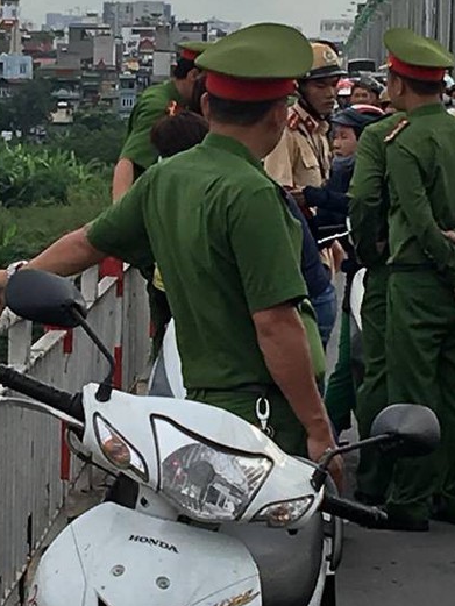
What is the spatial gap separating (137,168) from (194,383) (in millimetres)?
3757

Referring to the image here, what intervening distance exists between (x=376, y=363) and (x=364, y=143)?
3.28 ft

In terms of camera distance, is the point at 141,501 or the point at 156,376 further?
the point at 156,376

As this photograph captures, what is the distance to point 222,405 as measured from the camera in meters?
4.91

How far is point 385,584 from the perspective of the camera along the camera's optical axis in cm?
798

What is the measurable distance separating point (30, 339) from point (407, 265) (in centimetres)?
254

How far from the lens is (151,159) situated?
8.59m

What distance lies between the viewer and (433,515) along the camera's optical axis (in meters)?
9.10

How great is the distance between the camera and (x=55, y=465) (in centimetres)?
764

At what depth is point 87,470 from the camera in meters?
8.76

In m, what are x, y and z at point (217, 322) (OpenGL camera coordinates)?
(-0.02, -0.05, -4.89)

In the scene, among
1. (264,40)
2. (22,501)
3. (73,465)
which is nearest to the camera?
(264,40)

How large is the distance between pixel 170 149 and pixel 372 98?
496 centimetres

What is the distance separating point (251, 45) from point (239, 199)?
36 centimetres

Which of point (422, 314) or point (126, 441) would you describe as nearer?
point (126, 441)

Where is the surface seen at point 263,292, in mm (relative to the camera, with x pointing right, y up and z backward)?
(80, 23, -4726)

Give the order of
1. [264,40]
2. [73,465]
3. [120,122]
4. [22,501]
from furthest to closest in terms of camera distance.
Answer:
[120,122], [73,465], [22,501], [264,40]

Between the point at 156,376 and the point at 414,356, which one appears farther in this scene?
the point at 414,356

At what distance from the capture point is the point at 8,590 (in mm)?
6317

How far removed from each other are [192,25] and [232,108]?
172 ft

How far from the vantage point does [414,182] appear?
27.9 ft

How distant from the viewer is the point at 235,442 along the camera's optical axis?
397cm

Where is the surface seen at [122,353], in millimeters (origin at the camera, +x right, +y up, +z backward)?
(-519, -248, -10529)
